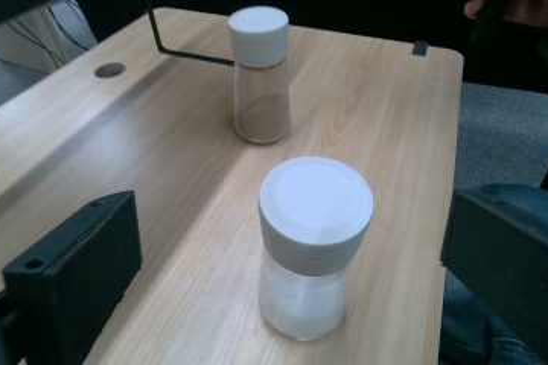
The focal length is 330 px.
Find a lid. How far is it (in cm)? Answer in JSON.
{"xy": [258, 23], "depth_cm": 34.5}
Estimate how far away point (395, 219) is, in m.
0.346
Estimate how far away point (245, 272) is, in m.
0.314
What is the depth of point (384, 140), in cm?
43.1
